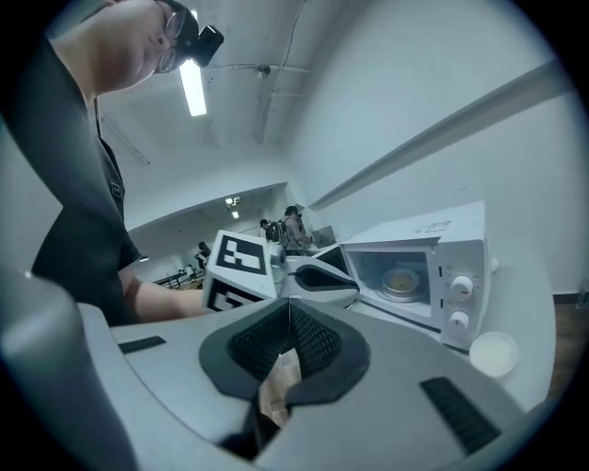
> Would the round dish at (x=401, y=280) be more than 30 centimeters from the camera in this shot? True or false?
true
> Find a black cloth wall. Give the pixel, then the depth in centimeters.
The camera can't see the black cloth wall from here.
> Could you check if the spot at (x=207, y=203) is closer to the camera than 500 centimeters? True or false?
true
